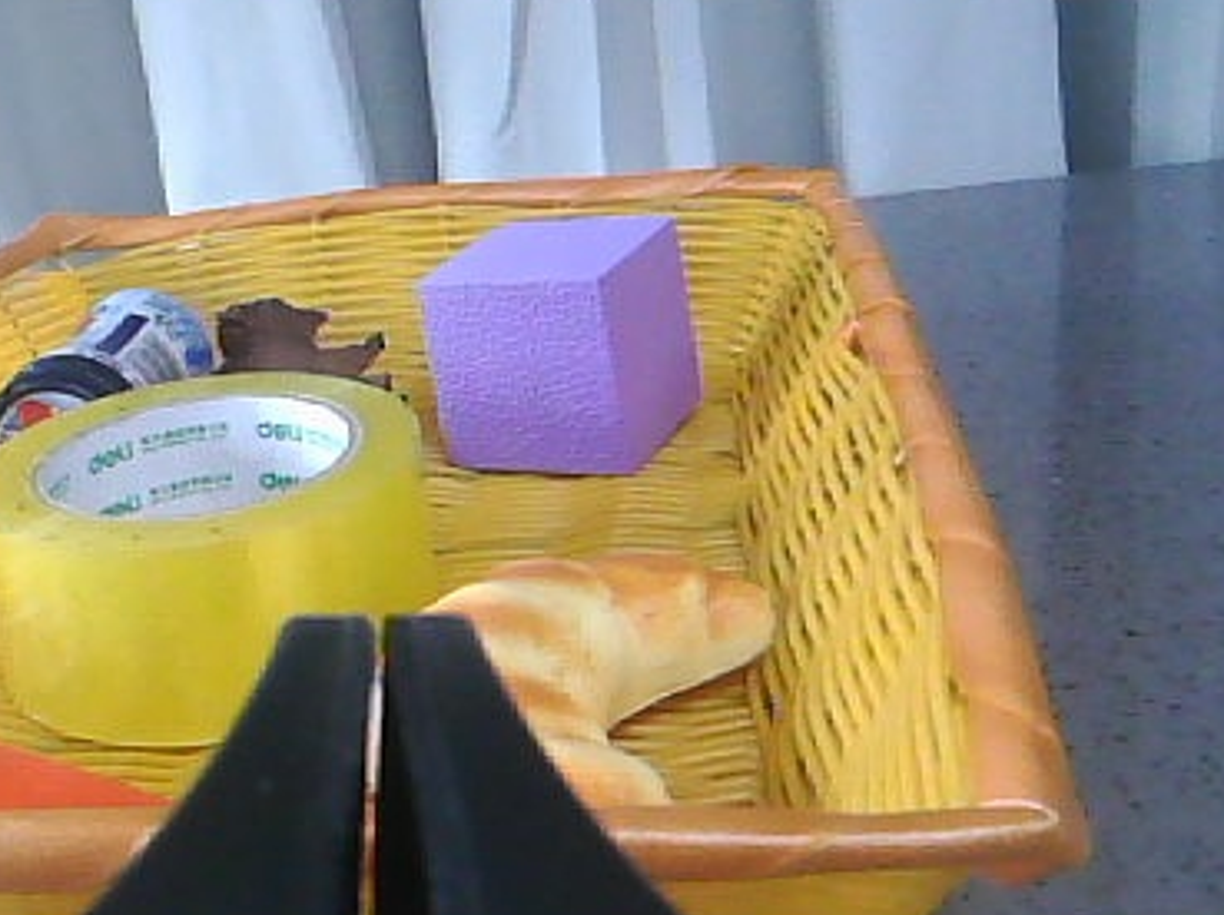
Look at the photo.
Suppose the frame were flipped horizontally; would the tape then be rightward of the purple cube seen at (565, 359)?
=> yes
Measuring horizontal pixel position from the image's left edge, is the croissant nearer to that edge than the tape?
=> no
If the photo is trimmed a little at a time from the bottom, which of the tape or the purple cube seen at (565, 359) gets cut off first?
=> the tape
